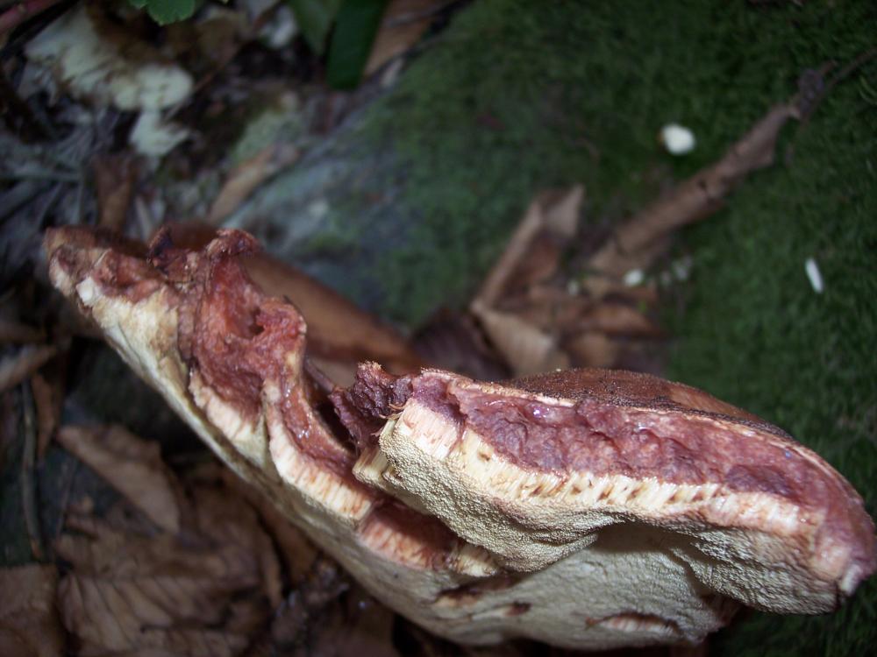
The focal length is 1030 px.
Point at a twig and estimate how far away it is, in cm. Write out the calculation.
Location: (28, 474)
Opposite edges: (24, 383), (37, 560)
Apparent span = sqrt((37 - 24)**2 + (560 - 383)**2) = 177 px
True span ~ 6.0 cm
Depth = focal length * true span / apparent span = 1030 * 6.0 / 177 = 34.9 cm
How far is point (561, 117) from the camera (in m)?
0.440
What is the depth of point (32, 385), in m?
0.351
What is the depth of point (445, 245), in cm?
47.4
